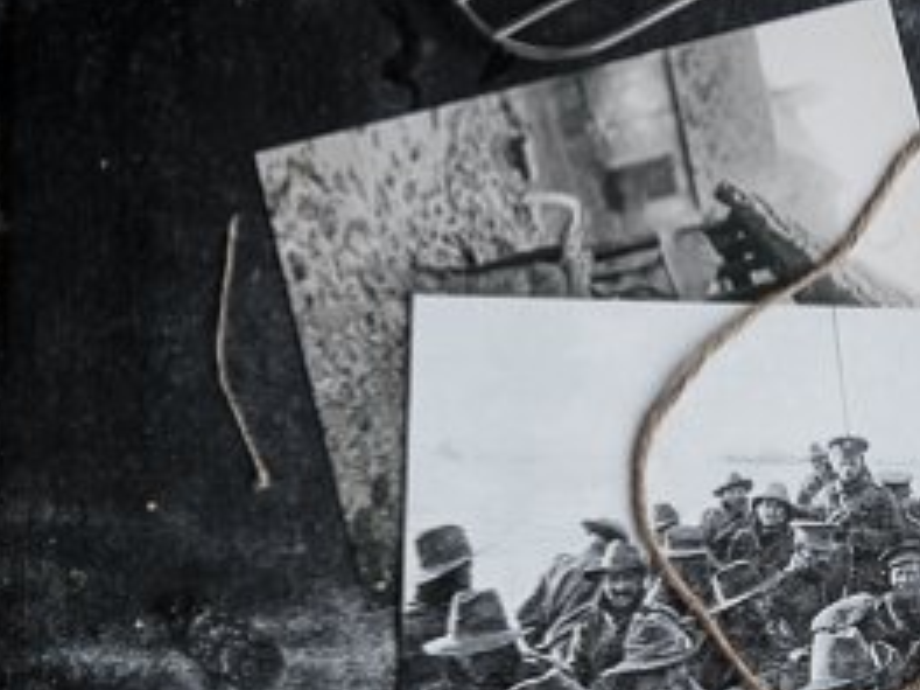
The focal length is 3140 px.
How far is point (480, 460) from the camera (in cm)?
70.2
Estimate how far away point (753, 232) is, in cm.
70.8
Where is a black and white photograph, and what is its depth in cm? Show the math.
Pixel: (596, 208)
Endpoints: (295, 313), (911, 103)
Span in the image = √((911 − 295)² + (313 − 103)²) = 651 px
Actual span ≈ 14.6 cm
Depth = focal length × actual span ÷ span in the image = 3140 × 14.6 ÷ 651 = 70.4 cm
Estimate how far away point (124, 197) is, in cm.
69.9
